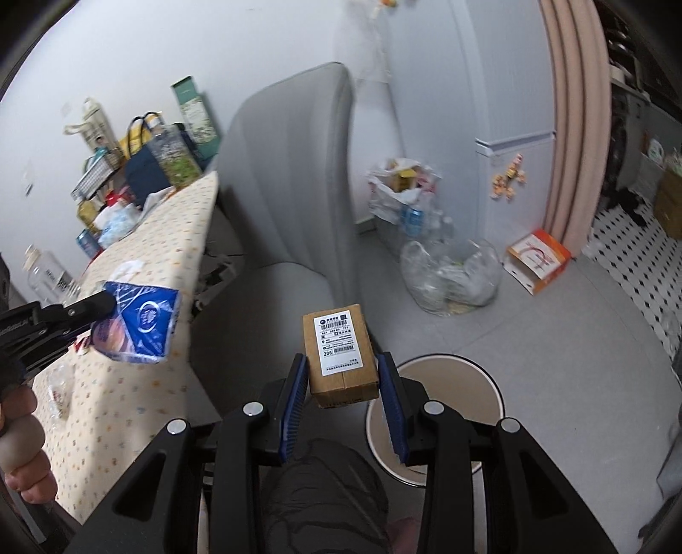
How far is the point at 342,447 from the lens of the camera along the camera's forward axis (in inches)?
13.88

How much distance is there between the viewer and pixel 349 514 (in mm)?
223

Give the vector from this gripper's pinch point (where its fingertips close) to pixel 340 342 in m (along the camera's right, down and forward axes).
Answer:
(-0.001, -0.013, -0.006)

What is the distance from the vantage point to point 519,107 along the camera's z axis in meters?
0.51

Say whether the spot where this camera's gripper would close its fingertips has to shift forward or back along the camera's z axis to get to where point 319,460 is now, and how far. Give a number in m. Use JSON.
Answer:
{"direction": "forward", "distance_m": 0.172}

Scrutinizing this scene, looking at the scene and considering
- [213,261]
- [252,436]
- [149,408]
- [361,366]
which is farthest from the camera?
[213,261]

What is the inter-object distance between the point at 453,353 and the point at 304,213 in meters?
0.69

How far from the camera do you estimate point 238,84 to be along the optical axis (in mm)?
710

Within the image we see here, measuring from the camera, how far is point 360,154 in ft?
3.54

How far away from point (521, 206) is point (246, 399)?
3.582 ft

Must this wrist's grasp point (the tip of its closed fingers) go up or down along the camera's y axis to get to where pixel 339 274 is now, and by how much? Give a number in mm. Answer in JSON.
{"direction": "up", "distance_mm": 66}

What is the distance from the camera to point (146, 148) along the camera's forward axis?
1.697 ft

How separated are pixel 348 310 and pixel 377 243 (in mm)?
1222

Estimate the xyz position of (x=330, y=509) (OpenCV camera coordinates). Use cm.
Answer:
(-1.3, 24.8, 22.4)

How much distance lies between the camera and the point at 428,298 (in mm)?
922

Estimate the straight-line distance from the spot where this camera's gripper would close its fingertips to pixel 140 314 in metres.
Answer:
0.14

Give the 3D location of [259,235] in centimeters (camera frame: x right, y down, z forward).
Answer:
(-21.8, -15.4, 66.8)

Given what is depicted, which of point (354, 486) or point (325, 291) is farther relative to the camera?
point (325, 291)

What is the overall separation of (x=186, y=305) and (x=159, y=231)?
249 mm

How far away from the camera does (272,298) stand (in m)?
0.64

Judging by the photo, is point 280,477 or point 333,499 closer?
point 333,499

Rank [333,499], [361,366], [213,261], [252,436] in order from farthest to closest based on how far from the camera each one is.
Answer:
[213,261] > [333,499] > [361,366] > [252,436]

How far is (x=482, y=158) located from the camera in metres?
0.64

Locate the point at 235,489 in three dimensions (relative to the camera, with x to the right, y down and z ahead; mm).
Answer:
(-26, 48, 47)

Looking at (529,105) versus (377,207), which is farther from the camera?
(377,207)

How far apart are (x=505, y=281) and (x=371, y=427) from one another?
0.89 metres

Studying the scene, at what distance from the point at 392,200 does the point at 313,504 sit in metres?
0.95
